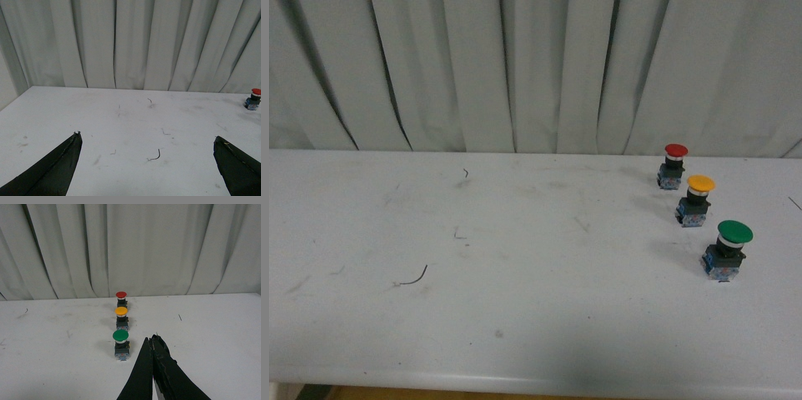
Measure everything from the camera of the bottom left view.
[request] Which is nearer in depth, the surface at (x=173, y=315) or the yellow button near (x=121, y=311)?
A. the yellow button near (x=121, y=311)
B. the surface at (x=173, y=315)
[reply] A.
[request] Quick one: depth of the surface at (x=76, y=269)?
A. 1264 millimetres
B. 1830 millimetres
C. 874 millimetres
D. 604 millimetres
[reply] D.
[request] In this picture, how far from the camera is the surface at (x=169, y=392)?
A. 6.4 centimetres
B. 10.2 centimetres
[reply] A.
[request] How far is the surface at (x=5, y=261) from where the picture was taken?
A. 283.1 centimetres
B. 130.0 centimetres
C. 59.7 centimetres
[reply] C.
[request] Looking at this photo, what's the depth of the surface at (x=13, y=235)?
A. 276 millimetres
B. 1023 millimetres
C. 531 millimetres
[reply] C.
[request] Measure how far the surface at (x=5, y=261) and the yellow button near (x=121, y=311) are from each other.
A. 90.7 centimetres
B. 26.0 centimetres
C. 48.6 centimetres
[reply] C.
